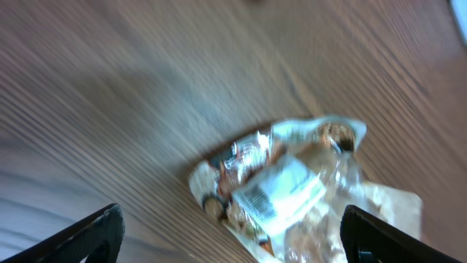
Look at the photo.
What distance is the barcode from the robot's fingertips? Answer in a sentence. The straight-line distance between the gripper tips and the barcode is 6.3 cm.
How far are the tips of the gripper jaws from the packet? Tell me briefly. Distance from the fingertips to the packet: 6.6 cm.
